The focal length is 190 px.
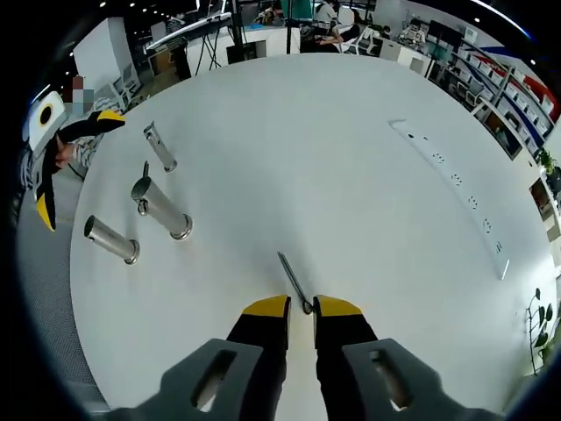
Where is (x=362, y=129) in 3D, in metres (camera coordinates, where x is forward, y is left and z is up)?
(0.226, -0.098, 0.119)

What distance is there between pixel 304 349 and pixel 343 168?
0.173m

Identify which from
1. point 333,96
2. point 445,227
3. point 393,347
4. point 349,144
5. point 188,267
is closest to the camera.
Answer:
point 393,347

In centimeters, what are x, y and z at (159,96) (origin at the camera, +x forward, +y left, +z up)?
(32.2, 35.0, 31.5)

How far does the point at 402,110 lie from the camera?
0.896 feet

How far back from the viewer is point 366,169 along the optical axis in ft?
0.622

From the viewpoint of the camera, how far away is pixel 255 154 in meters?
0.196

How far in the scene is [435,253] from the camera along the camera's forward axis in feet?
0.472

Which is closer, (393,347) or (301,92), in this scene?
(393,347)

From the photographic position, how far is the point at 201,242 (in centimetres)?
14.8

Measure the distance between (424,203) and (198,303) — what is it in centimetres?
24.4

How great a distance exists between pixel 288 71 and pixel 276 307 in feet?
1.481

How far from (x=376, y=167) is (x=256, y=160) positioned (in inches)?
5.28

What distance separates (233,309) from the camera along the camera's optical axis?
123 millimetres

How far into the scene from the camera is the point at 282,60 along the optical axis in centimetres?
39.3

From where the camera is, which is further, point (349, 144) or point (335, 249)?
point (349, 144)

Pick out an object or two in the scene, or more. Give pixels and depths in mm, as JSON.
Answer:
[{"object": "loose cotter pin", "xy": [291, 279], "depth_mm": 135}]

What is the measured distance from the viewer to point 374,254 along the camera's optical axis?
0.145 metres
